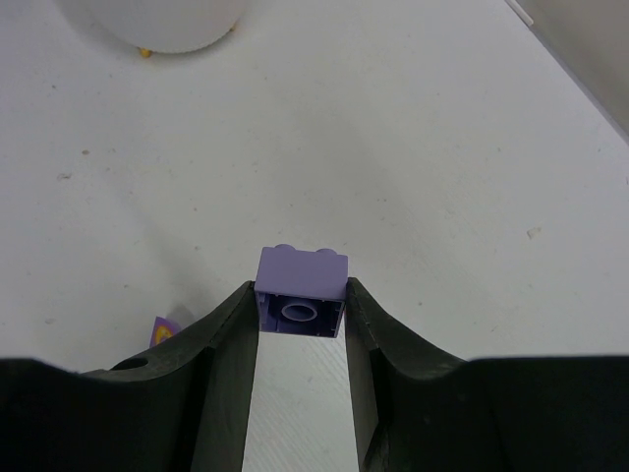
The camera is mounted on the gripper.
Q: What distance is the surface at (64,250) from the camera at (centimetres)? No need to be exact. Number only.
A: 31
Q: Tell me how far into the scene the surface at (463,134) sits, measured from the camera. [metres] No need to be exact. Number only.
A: 0.40
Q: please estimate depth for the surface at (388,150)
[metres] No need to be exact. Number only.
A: 0.38
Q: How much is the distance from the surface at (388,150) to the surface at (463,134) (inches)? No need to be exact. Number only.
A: 3
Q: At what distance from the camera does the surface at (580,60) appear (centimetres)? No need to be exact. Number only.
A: 46
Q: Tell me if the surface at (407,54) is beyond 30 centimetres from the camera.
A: Yep.
